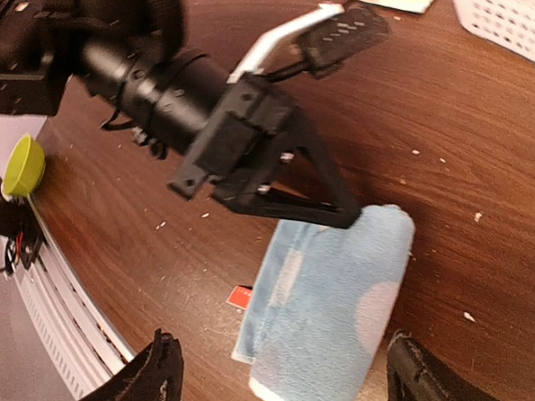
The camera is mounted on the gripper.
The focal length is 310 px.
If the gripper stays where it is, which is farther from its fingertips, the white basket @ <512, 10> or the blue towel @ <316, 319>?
The white basket
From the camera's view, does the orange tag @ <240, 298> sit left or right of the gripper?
Left
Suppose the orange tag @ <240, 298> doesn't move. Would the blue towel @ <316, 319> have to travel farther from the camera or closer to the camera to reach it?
Farther
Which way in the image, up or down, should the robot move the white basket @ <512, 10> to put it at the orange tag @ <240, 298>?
Down
